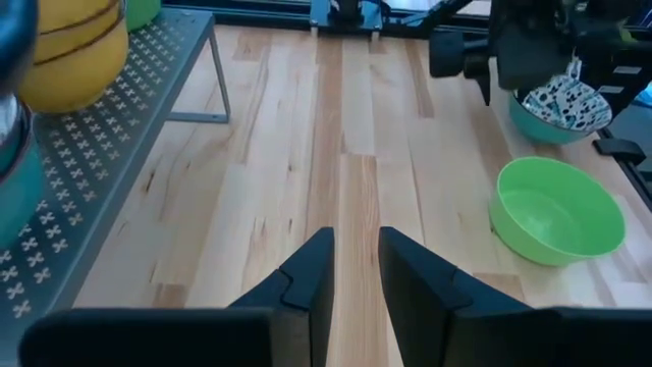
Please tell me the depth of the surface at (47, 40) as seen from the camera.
16.9 cm
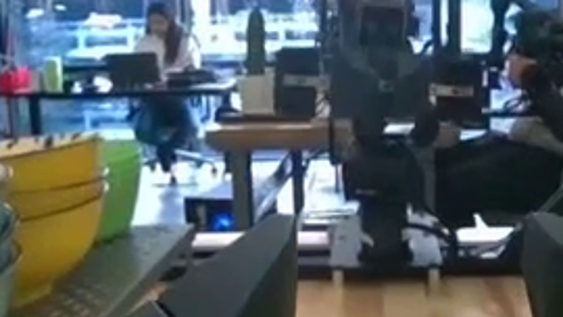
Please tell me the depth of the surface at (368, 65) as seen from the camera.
58.5 cm
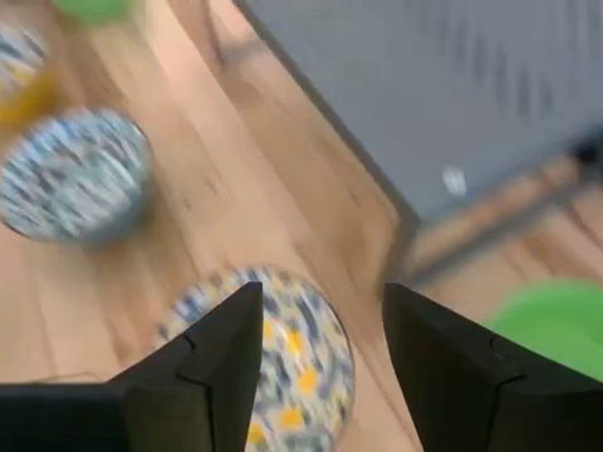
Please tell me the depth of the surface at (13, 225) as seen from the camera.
29.5 cm
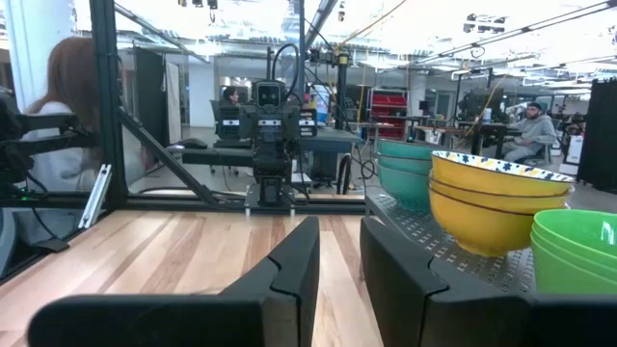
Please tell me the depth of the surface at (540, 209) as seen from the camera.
24.8 cm
